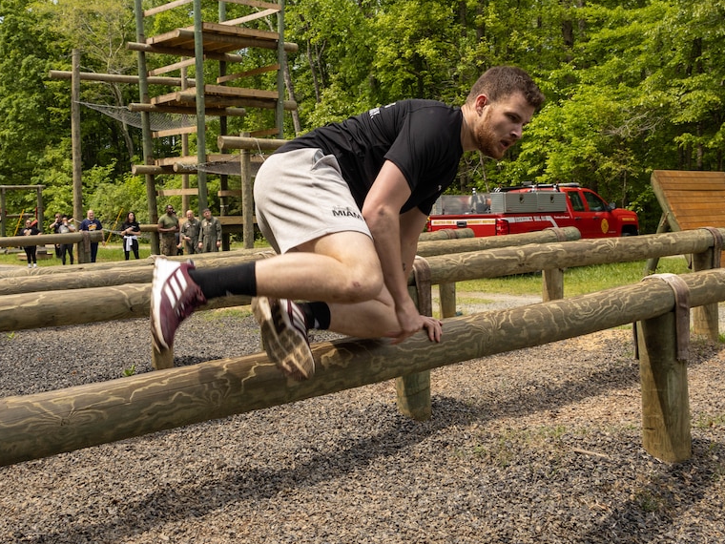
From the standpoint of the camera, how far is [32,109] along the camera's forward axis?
42799 millimetres

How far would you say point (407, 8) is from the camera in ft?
89.4

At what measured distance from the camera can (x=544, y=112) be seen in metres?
24.2

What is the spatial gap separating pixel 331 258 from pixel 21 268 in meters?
5.20

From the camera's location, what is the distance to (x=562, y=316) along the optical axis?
344 cm

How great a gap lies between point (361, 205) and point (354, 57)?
96.1 ft

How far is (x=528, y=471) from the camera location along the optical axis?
3.94m

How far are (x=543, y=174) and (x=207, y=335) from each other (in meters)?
18.7

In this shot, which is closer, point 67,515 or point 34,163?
point 67,515

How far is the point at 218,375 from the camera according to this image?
2318mm

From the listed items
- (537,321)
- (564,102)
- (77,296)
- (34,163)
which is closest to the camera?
(537,321)

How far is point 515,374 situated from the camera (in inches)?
246

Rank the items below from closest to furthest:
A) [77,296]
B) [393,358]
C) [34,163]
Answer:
[393,358], [77,296], [34,163]

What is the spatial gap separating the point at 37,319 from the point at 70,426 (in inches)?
82.8

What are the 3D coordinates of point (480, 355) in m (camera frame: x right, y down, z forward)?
(0.49, 0.35, 3.08)

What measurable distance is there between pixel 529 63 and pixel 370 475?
85.0 ft

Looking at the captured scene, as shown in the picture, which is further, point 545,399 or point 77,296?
point 545,399

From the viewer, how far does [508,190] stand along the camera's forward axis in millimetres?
16677

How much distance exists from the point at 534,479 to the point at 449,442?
77 centimetres

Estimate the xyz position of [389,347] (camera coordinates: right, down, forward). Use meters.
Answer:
(0.10, 0.28, 2.73)

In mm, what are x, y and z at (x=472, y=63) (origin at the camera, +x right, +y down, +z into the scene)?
(3908, -7382, 26187)

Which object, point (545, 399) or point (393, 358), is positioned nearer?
point (393, 358)

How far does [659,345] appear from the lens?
157 inches
